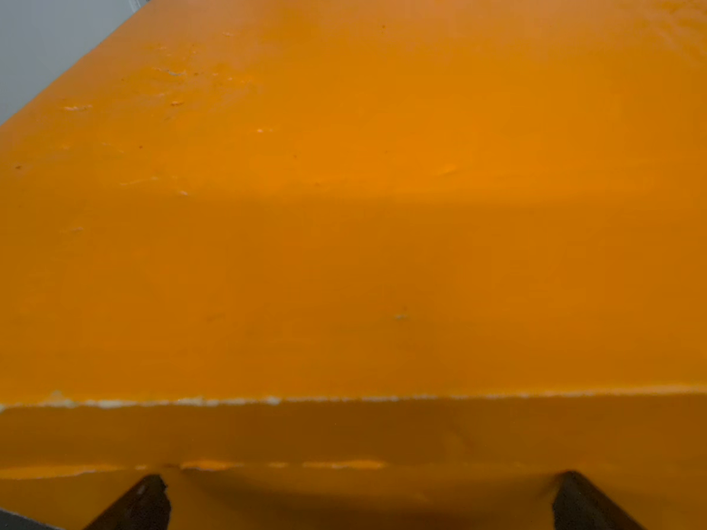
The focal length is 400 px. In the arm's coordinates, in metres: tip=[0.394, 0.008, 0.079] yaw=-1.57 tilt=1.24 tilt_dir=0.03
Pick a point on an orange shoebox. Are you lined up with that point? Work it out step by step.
Orange shoebox: pixel (424, 201)
Going straight down, the gripper lands at: (366, 495)
Offset right in the picture: about 0.019 m
Offset up in the picture: about 0.046 m
Picture right, in the arm's axes = (cos(yaw), sin(yaw)) = (cos(-1.57), sin(-1.57)) = (0.001, -1.000)
Picture up, in the arm's axes = (-sin(yaw), cos(yaw)) = (1.000, 0.001)
Move = offset right * picture right + offset up * picture up = 0.019 * (0.001, -1.000) + 0.046 * (1.000, 0.001) = (0.046, -0.019) m
Target = tip + move = (0.394, 0.008) + (0.046, -0.019) = (0.440, -0.011) m
Distance to move = sqrt(0.046^2 + (-0.019)^2) = 0.050 m
Lined up (within 0.02 m)? 0.050 >= 0.02, so no
